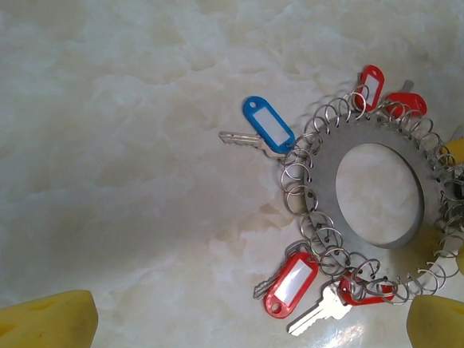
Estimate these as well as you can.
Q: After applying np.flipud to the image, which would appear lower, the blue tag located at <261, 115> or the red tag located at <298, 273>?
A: the blue tag
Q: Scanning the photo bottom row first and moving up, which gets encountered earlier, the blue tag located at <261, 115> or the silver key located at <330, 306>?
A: the silver key
